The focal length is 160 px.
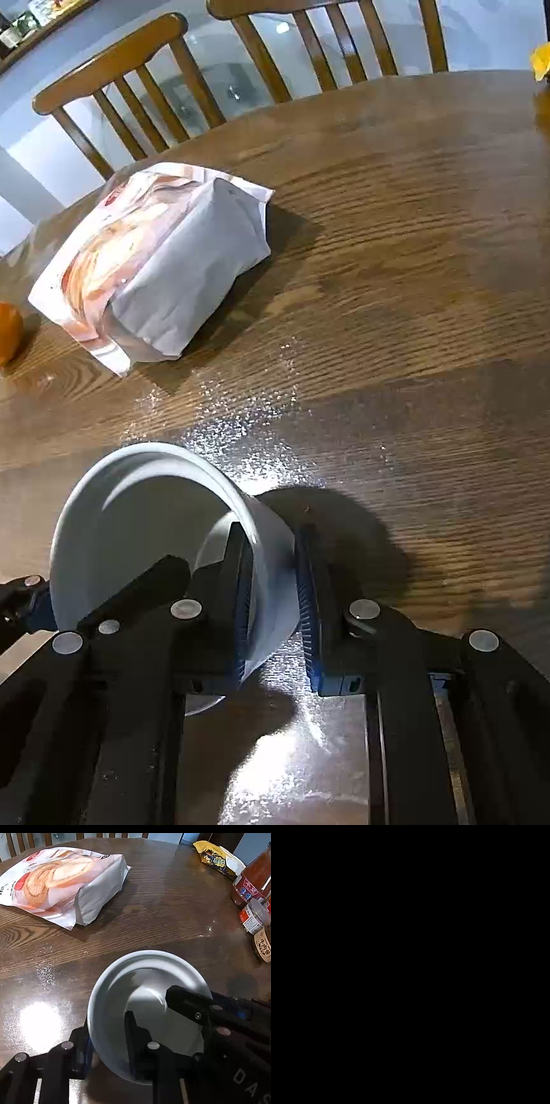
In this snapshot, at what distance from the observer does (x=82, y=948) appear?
161 mm

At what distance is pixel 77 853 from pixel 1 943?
0.160 meters

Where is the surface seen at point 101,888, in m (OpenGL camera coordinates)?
(-0.032, 0.083, -0.141)

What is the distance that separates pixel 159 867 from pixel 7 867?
32.9 centimetres

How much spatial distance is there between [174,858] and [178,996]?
1.154 feet

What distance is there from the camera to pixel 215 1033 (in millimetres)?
55

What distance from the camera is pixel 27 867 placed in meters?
0.168

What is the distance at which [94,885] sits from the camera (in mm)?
130

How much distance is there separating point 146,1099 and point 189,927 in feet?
0.720

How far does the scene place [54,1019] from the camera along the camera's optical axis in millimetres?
128

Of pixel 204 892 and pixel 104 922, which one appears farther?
pixel 204 892

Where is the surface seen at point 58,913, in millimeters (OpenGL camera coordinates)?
(-75, 57, -135)

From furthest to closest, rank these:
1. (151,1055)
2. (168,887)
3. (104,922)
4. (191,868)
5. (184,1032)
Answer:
(191,868) → (168,887) → (104,922) → (184,1032) → (151,1055)

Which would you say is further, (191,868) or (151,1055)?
(191,868)

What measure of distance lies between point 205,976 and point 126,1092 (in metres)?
0.160

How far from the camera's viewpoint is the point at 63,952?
0.508 feet

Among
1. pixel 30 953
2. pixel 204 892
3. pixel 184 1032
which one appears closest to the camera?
pixel 184 1032

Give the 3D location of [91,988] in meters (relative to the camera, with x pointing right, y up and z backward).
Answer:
(-0.044, -0.020, -0.148)

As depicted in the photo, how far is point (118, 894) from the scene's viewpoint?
203 millimetres

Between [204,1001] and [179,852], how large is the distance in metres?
0.419

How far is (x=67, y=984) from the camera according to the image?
144mm

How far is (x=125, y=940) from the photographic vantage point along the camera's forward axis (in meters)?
0.177
